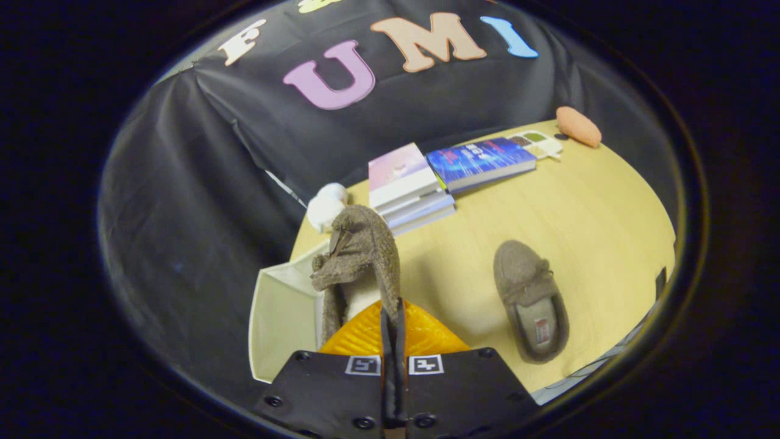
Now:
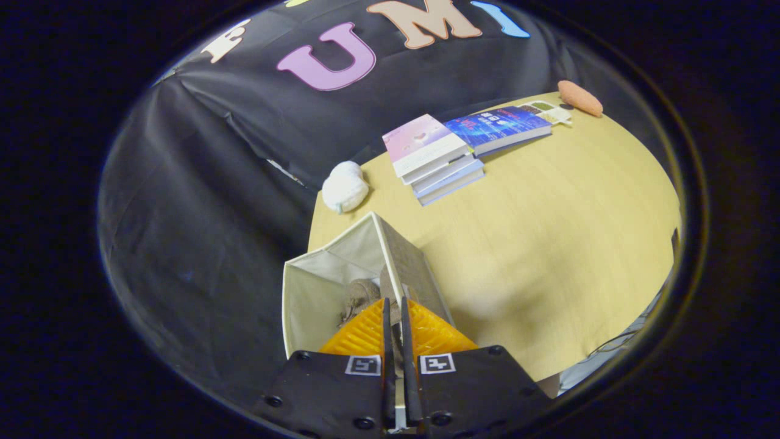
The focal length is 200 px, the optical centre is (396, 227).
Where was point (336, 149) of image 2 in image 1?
[329, 168]
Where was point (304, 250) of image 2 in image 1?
[284, 261]
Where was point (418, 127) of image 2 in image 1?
[401, 157]
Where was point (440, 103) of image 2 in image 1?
[435, 129]
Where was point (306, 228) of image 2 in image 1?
[292, 241]
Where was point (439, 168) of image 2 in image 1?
[409, 202]
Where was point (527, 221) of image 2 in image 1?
[485, 261]
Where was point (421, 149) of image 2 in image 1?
[397, 181]
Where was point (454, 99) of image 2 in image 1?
[449, 125]
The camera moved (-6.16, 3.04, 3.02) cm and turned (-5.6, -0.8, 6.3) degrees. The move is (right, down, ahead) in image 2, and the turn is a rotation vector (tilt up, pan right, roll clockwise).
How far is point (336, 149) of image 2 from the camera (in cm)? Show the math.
Same point in image 1: (329, 168)
Lens distortion: too large to triangulate
Depth by eye ≈ 72.0 cm
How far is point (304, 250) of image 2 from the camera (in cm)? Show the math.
Same point in image 1: (284, 261)
Lens distortion: too large to triangulate
Depth by eye ≈ 71.9 cm
